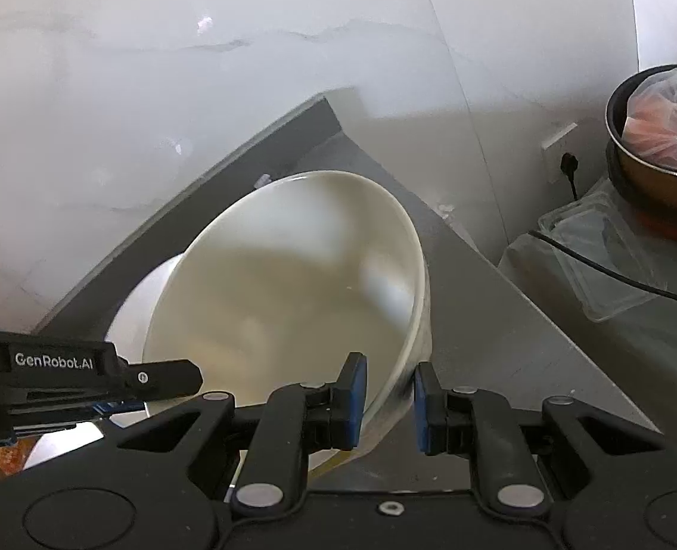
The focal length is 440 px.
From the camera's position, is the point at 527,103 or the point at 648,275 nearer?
the point at 648,275

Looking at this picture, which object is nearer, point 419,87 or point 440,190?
point 419,87

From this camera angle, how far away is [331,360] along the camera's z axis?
211mm

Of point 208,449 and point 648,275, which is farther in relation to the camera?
point 648,275

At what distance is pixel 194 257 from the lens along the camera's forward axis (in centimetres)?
22.0

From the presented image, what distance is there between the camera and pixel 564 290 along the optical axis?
509 mm

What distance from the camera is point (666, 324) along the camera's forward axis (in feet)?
1.349

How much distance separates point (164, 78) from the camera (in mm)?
380

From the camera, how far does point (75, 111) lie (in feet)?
1.177

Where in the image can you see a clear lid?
[599, 260]

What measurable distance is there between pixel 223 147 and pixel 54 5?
0.241 metres

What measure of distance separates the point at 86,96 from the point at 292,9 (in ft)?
0.727

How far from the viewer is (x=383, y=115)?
50.0cm

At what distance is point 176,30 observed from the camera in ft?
1.164

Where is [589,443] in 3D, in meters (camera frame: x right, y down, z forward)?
(0.042, 0.030, 0.064)

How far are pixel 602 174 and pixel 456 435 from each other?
0.815 meters

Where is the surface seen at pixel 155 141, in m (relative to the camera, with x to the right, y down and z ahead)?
(-0.191, -0.134, 0.414)

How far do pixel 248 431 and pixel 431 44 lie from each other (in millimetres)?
499
